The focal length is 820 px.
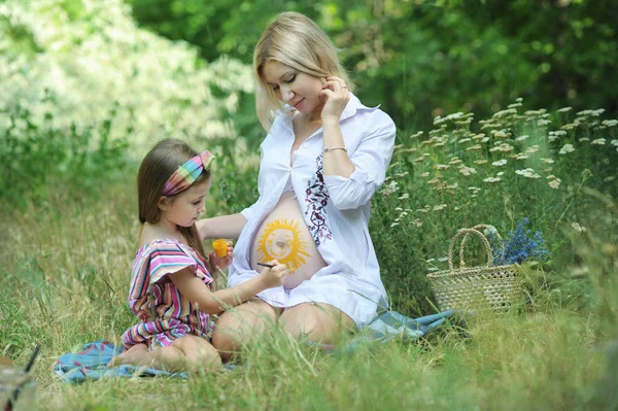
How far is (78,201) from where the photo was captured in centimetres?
634

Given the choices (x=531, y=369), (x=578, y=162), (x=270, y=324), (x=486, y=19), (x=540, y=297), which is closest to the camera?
(x=531, y=369)

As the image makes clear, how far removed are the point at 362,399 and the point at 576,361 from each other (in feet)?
2.37

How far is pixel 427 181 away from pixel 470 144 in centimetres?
79

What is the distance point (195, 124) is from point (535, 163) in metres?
5.80

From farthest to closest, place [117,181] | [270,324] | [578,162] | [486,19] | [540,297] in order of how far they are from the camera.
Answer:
1. [486,19]
2. [117,181]
3. [578,162]
4. [540,297]
5. [270,324]

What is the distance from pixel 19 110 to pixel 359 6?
4.47m

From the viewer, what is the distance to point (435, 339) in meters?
3.56

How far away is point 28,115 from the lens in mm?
6516

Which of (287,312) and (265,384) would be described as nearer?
(265,384)

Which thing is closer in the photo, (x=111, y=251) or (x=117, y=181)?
(x=111, y=251)

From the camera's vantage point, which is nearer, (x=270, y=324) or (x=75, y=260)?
(x=270, y=324)

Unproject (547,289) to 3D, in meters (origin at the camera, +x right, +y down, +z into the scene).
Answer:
(1.06, 0.38, 3.65)

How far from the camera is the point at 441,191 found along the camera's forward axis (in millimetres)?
4125

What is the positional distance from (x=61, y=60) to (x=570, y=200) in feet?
26.2

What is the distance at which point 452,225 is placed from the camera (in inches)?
165

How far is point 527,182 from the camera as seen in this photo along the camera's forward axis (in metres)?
4.26

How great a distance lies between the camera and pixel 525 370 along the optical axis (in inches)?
104

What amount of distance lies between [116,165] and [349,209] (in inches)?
150

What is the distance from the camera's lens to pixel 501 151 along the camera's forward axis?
14.1ft

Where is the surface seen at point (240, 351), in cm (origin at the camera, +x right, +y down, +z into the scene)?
(-27, 59, 329)

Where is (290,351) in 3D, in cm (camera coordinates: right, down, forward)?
(-6, 52, 294)

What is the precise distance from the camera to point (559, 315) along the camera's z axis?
3162mm
